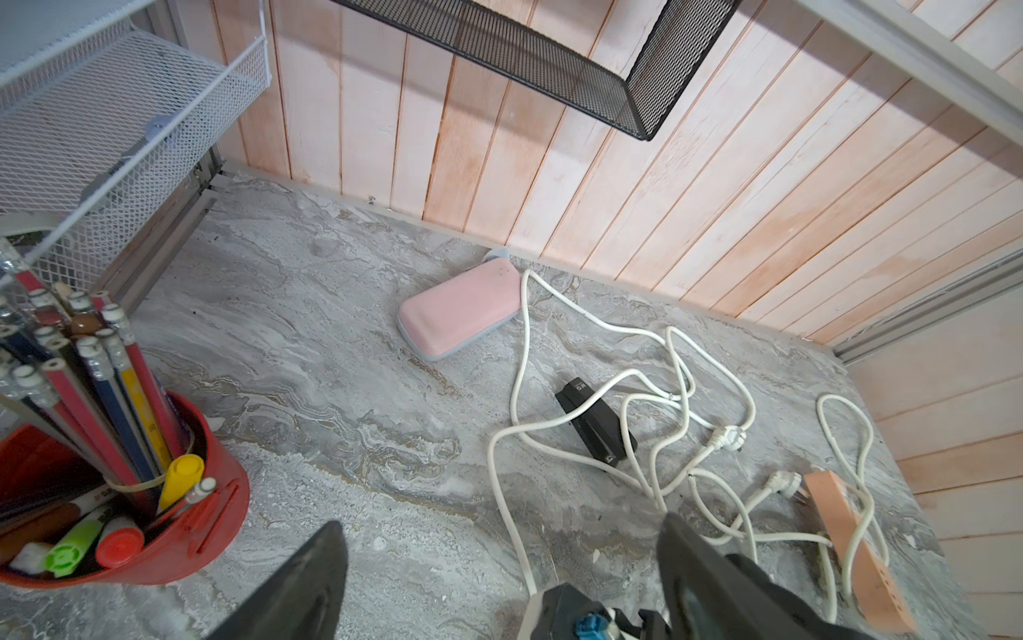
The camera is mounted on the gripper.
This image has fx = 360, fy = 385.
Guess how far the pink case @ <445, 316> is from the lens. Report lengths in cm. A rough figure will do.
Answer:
40
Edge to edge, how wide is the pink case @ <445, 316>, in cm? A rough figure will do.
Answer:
7
